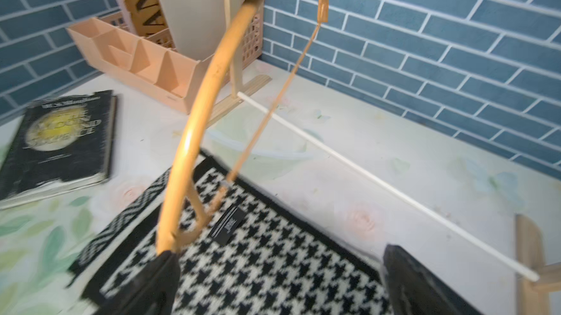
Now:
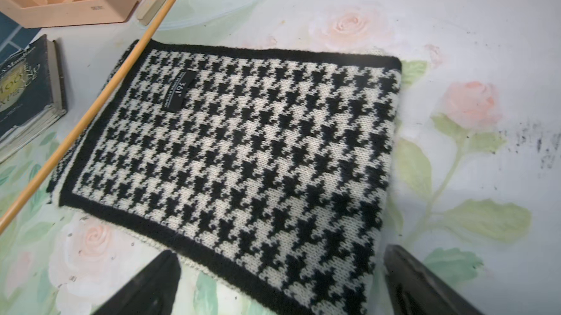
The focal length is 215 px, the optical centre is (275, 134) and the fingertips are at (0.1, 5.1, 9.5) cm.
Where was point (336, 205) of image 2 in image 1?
out of view
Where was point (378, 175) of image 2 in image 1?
out of view
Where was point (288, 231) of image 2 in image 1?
out of view
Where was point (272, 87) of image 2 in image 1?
[304, 262]
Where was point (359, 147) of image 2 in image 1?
out of view
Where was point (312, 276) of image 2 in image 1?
out of view
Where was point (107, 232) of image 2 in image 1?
out of view
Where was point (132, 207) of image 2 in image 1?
out of view
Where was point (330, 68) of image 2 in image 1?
[349, 267]
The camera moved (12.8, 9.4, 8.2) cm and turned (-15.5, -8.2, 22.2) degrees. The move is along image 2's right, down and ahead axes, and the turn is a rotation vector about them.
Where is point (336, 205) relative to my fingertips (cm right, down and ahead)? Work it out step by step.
In image 1: out of view, so can't triangulate
Depth ~ 17.0 cm
Right of the camera ~ 4.8 cm
Down from the camera ~ 5.2 cm
Offset = (right, down, depth) - fingertips = (4.8, 5.2, 17.0) - (0.1, 5.1, 9.5) = (4.7, 0.1, 7.5) cm
Is that point where the fingertips would close? no
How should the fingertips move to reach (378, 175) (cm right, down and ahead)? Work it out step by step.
In image 1: out of view, so can't triangulate
Depth ~ 17.4 cm
Right of the camera ~ 8.3 cm
Down from the camera ~ 3.1 cm
Offset = (right, down, depth) - fingertips = (8.3, 3.1, 17.4) - (0.1, 5.1, 9.5) = (8.2, -2.0, 7.9) cm
Is that point where the fingertips would close? no
